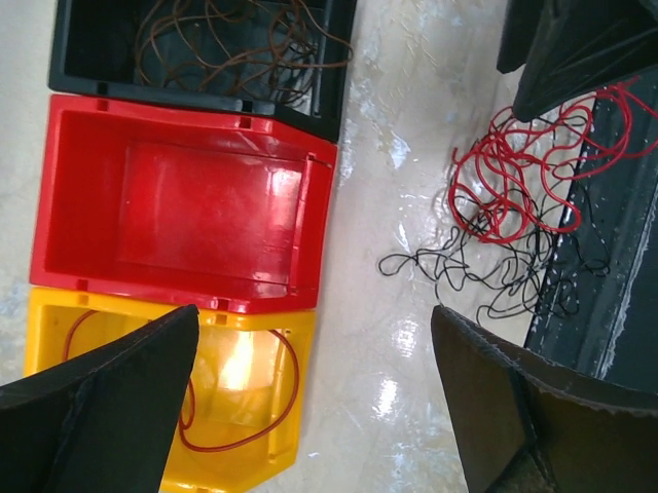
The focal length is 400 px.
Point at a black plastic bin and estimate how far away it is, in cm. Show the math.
Position in the image: (101, 35)
Edge pixels: (54, 34), (345, 71)
Size in pixels = √((345 − 54)² + (71 − 34)²) = 293 px
Actual size ≈ 18.2 cm
Distance = focal length × actual size / size in pixels = 400 × 18.2 / 293 = 24.8 cm
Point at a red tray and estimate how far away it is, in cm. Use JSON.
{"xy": [170, 205], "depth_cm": 32.0}
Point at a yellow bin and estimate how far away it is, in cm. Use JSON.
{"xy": [243, 374], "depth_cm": 32.4}
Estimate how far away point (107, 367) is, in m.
0.089
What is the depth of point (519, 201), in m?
0.319
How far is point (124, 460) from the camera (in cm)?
9.5
